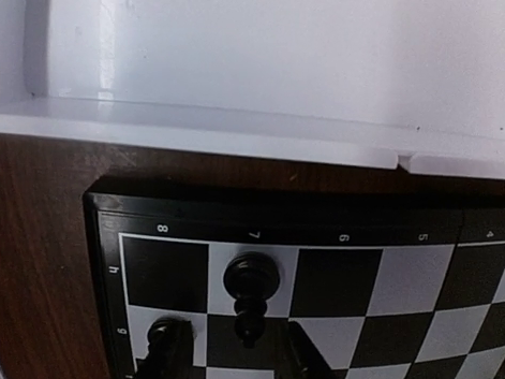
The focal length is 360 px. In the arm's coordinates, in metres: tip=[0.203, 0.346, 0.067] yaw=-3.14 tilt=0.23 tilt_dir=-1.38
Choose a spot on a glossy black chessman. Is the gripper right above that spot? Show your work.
Glossy black chessman: at (251, 276)
Spot straight below the gripper: (234, 320)
Error right in the image: about 0.005 m
Error up in the image: about 0.006 m
Image right, in the arm's axes = (cos(yaw), sin(yaw)) = (cos(-3.14), sin(-3.14)) = (-1.000, -0.002)
Image up, in the arm's axes = (-sin(yaw), cos(yaw)) = (0.002, -1.000)
Move = error right * image right + error up * image up = 0.005 * (-1.000, -0.002) + 0.006 * (0.002, -1.000) = (-0.005, -0.006) m
Target = tip + move = (0.203, 0.346) + (-0.005, -0.006) = (0.198, 0.340) m
Length of the move = sqrt((-0.005)^2 + (-0.006)^2) = 0.008 m
Lined up (within 0.02 m)? 0.008 < 0.02, so yes
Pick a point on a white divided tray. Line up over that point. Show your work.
White divided tray: at (380, 29)
Spot straight below the gripper: (234, 320)
Error right in the image: about 0.051 m
Error up in the image: about 0.088 m
Image right, in the arm's axes = (cos(yaw), sin(yaw)) = (cos(-3.14), sin(-3.14)) = (-1.000, -0.002)
Image up, in the arm's axes = (-sin(yaw), cos(yaw)) = (0.002, -1.000)
Move = error right * image right + error up * image up = 0.051 * (-1.000, -0.002) + 0.088 * (0.002, -1.000) = (-0.051, -0.088) m
Target = tip + move = (0.203, 0.346) + (-0.051, -0.088) = (0.152, 0.258) m
Length of the move = sqrt((-0.051)^2 + (-0.088)^2) = 0.102 m
Lined up to begin with (within 0.02 m)? 0.102 >= 0.02, so no
